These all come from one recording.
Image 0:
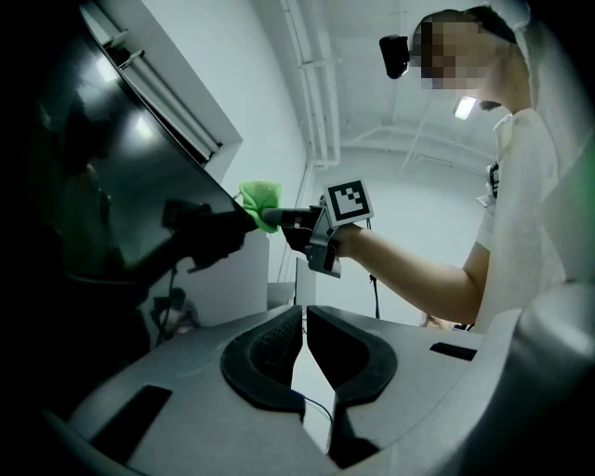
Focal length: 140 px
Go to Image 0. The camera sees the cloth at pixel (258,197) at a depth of 259 mm.
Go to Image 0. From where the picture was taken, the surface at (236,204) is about 189 mm away.
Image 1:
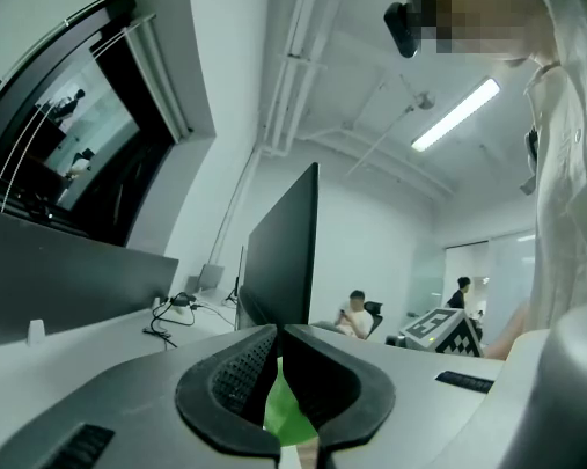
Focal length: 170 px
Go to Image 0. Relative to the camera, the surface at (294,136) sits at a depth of 1401 mm.
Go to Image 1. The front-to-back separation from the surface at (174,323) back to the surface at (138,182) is 176 mm.
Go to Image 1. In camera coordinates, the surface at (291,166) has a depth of 2690 mm.
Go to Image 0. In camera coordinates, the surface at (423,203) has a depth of 1731 mm.
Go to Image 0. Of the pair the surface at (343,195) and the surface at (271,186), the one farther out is the surface at (271,186).
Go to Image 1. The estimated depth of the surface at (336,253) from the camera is 2615 mm.
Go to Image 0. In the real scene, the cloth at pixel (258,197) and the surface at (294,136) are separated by 1563 mm, point to point.
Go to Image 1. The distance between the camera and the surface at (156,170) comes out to 812 mm.
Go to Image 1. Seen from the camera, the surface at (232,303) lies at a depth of 1332 mm.
